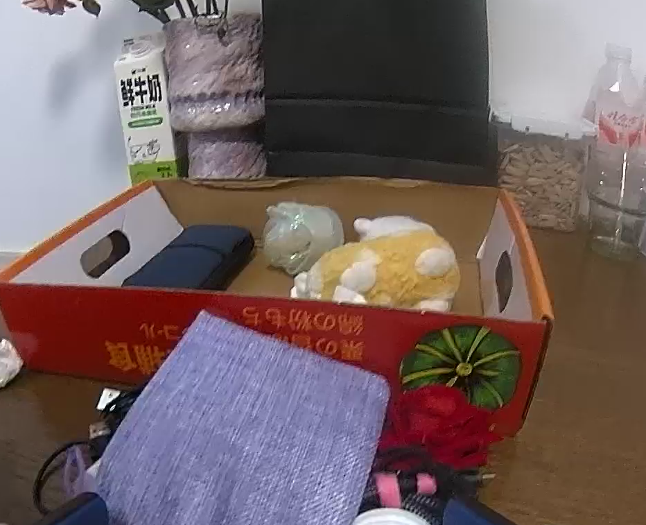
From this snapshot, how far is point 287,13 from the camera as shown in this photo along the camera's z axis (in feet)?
1.784

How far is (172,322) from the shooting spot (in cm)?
26.3

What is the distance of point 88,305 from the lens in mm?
272

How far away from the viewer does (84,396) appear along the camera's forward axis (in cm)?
28.8

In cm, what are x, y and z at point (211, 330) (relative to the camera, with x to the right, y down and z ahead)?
(-5.2, 3.1, 23.6)

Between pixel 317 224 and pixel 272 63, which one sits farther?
pixel 272 63

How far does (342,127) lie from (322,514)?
47.4 cm

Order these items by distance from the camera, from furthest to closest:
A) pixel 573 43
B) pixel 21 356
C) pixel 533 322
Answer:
pixel 573 43 > pixel 21 356 > pixel 533 322

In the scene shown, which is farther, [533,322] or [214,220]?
[214,220]

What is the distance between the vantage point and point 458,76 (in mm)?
507

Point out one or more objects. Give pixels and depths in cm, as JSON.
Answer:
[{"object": "red box", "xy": [276, 324], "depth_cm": 24.9}]

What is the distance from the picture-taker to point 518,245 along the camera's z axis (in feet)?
1.053

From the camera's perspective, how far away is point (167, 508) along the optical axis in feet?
0.513

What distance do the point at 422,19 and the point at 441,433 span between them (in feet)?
1.452

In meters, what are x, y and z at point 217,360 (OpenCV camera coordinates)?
(-0.046, 0.042, 0.220)

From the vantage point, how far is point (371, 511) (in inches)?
7.34

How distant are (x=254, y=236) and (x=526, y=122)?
0.305 m

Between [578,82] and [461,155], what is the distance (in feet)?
0.681
